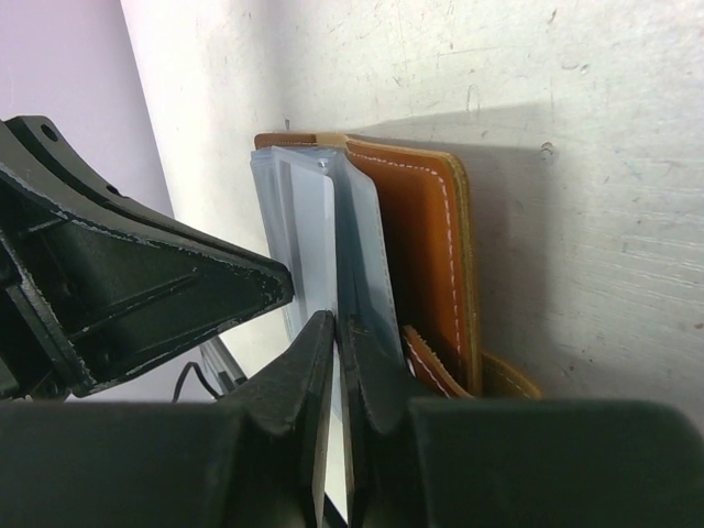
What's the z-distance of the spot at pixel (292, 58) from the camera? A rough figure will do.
177 mm
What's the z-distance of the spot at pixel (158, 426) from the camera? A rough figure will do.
32 mm
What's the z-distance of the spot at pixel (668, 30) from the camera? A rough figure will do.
64 mm
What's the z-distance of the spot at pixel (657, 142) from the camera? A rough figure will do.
69 mm
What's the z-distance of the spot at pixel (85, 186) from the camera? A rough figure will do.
177 mm
